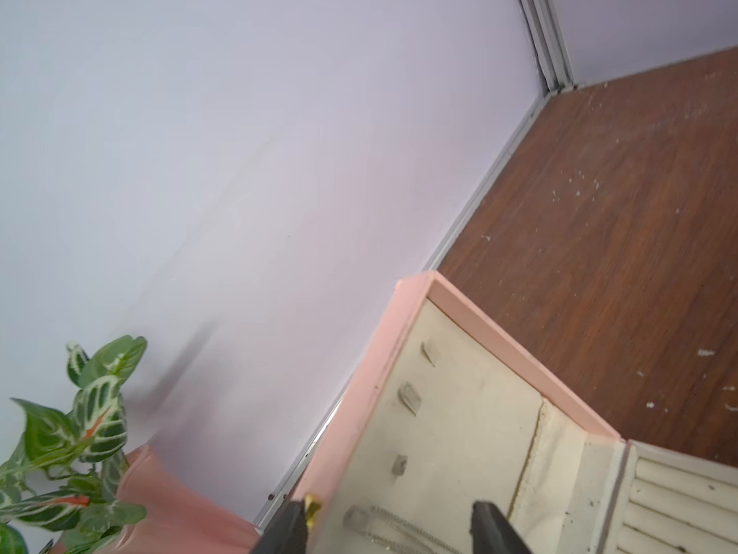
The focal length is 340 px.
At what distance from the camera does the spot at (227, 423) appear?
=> 44.2 centimetres
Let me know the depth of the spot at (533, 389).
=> 20.0 centimetres
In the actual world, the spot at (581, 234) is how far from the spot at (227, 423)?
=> 48.8 centimetres
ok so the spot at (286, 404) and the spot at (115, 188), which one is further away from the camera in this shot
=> The spot at (286, 404)
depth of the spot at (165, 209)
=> 38.1 centimetres
